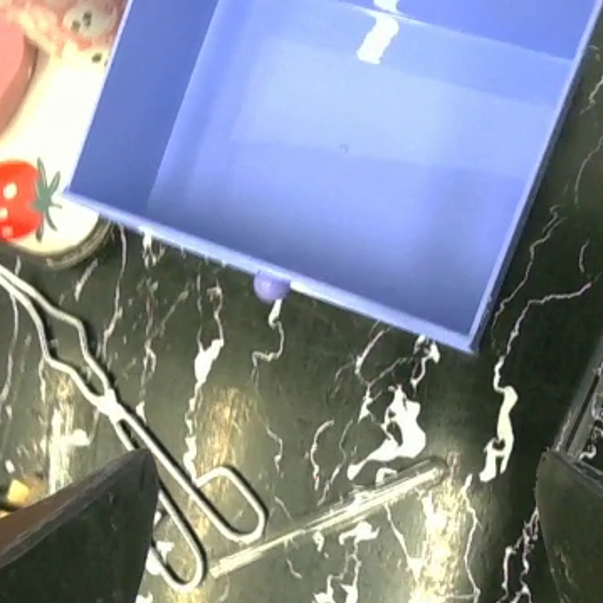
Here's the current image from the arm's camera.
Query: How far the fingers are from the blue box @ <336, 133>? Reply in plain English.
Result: The blue box @ <336, 133> is located 10.9 in from the end effector's fingertips.
